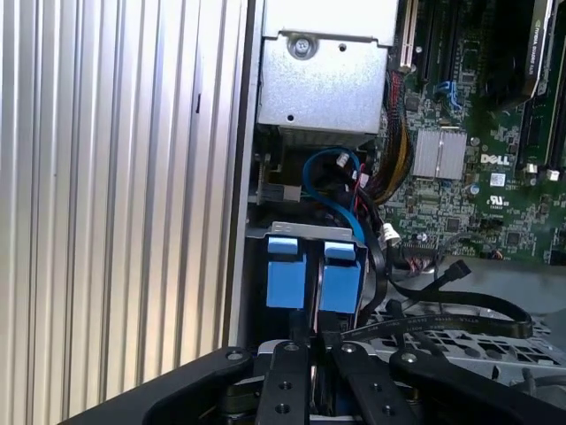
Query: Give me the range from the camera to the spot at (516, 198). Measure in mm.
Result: 319 millimeters
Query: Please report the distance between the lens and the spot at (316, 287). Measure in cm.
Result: 19.9 centimeters
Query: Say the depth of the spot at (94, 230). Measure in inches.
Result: 13.8 inches
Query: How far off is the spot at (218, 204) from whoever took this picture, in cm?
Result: 34.9 centimeters
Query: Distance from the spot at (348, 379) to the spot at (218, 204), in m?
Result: 0.271 meters
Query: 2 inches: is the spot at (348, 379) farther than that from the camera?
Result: yep
